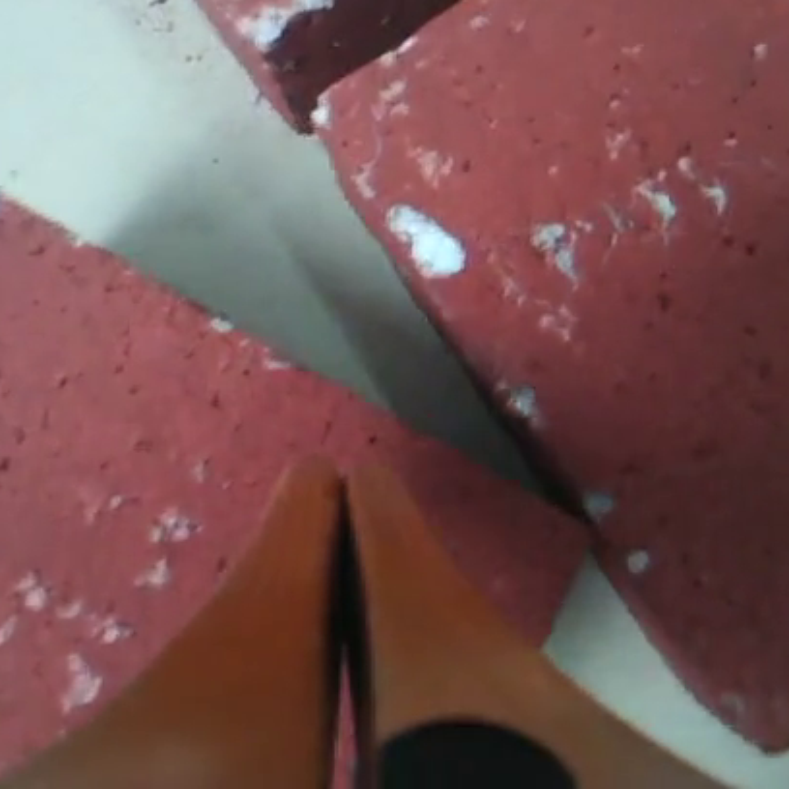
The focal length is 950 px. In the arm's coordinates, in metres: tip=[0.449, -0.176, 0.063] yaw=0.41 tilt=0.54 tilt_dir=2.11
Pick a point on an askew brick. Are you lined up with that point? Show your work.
Askew brick: at (650, 171)
Where the gripper would land: (356, 521)
Gap right in the picture ≈ 0.047 m
Gap up in the picture ≈ 0.055 m
Picture right, in the arm's axes = (cos(yaw), sin(yaw)) = (cos(0.41), sin(0.41)) = (0.917, 0.399)
Picture up, in the arm's axes = (-sin(yaw), cos(yaw)) = (-0.399, 0.917)
Move = gap right · picture right + gap up · picture up = 0.047 · (0.917, 0.399) + 0.055 · (-0.399, 0.917) = (0.021, 0.069) m
Target = tip + move = (0.449, -0.176) + (0.021, 0.069) = (0.470, -0.107) m
Length of the move = √(0.021² + 0.069²) = 0.072 m
Lined up (within 0.02 m)? 0.072 ≥ 0.02, so no
